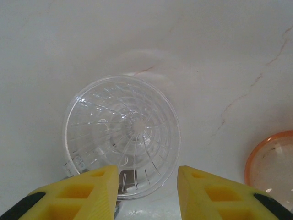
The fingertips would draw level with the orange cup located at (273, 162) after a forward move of 9 centimetres.
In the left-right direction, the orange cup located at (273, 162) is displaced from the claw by 14 centimetres to the right.
